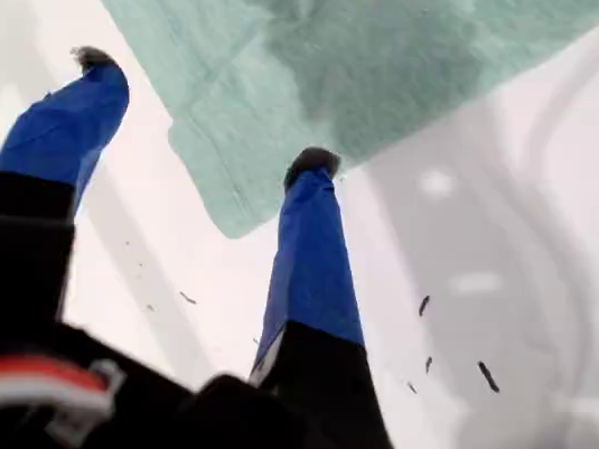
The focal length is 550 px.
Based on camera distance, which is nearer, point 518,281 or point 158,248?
point 518,281

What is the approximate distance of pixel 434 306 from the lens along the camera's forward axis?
0.234 meters

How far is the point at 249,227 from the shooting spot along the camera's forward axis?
0.281 m

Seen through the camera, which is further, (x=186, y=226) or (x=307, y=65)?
(x=186, y=226)

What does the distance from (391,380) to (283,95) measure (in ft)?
0.463

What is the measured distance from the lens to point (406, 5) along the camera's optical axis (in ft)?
0.639

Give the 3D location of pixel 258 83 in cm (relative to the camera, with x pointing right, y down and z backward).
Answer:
(-1.8, -6.2, -24.1)

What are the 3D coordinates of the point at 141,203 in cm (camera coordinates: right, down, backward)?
(-9.4, -1.3, -32.6)

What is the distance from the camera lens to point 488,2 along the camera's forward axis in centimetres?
18.1

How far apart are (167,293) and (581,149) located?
24.4 centimetres

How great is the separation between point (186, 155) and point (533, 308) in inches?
7.12

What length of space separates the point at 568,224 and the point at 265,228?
0.450ft

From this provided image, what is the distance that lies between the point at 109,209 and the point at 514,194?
0.245 metres

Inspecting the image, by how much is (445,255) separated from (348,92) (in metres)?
0.076

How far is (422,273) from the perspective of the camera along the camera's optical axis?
23.1 centimetres

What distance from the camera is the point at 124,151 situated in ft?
1.046

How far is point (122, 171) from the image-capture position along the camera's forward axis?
327mm

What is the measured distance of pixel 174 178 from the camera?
30.2 cm

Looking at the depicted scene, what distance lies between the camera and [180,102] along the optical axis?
0.279 m

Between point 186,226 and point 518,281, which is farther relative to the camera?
point 186,226

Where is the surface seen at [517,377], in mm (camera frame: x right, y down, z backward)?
(88, 62, -226)
